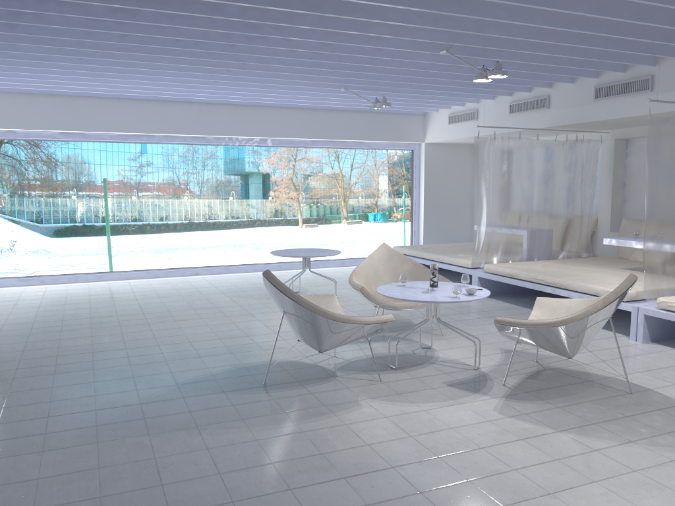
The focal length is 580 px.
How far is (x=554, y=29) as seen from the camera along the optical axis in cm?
474

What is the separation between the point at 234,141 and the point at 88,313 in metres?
3.54

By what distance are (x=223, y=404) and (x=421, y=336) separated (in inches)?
83.6

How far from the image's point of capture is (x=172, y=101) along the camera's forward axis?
314 inches

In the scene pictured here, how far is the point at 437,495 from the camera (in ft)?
8.07

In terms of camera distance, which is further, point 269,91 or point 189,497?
point 269,91

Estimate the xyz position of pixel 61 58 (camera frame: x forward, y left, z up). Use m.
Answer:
(5.53, 2.61, 1.84)

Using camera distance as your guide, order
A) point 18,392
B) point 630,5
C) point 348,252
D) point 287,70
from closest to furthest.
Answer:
point 18,392, point 630,5, point 287,70, point 348,252

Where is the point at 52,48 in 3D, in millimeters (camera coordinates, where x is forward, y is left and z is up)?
(5181, 2527, 1814)

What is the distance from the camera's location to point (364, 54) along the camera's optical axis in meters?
5.24

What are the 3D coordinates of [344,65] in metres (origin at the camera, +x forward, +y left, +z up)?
(5.92, -0.07, 1.90)

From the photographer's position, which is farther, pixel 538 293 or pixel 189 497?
pixel 538 293

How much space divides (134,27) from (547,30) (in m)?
3.25

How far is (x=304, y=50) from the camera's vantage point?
5027mm

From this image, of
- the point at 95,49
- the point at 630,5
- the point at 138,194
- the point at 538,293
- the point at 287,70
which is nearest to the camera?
the point at 630,5

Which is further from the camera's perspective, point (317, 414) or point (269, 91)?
point (269, 91)

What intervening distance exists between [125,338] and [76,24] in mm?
2517

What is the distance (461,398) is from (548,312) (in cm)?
111

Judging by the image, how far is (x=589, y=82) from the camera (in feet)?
21.2

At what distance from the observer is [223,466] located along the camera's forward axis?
272 cm

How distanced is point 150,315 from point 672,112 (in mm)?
5503

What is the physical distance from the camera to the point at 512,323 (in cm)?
362

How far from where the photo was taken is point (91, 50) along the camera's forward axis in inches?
197
